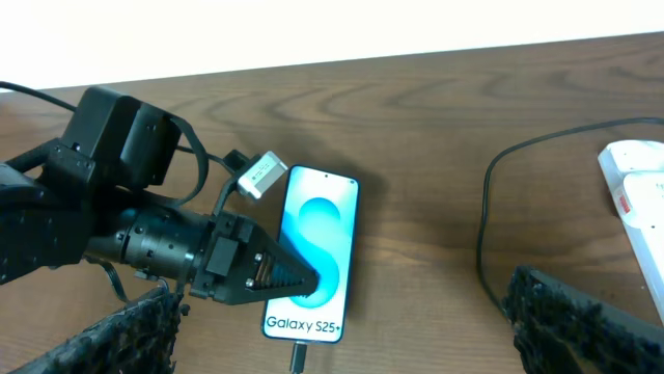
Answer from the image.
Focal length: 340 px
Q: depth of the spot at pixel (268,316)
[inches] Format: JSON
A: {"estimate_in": 11.7}
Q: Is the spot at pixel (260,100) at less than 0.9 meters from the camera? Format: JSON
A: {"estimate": true}
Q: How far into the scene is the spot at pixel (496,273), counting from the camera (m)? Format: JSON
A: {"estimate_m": 0.358}
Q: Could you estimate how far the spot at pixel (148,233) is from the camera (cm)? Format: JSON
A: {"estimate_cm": 24.1}
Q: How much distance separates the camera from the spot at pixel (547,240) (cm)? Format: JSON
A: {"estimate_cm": 36.5}
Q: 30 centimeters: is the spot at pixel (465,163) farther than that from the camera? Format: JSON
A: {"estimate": true}
